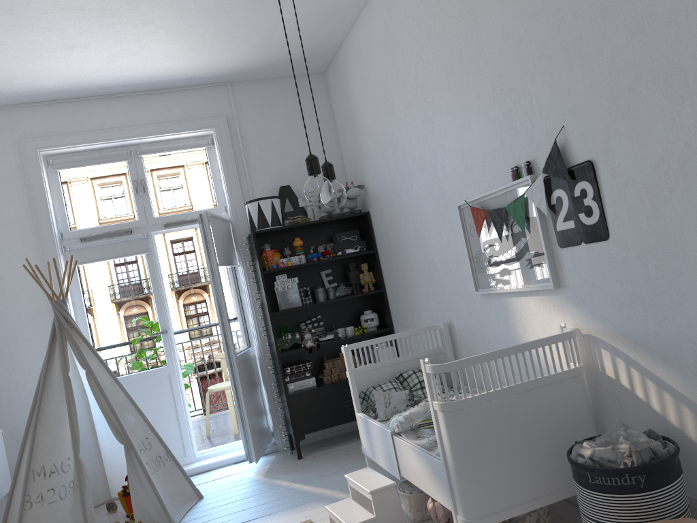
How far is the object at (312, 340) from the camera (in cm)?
442.5
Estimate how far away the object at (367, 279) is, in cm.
472.8
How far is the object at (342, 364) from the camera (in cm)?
470.8
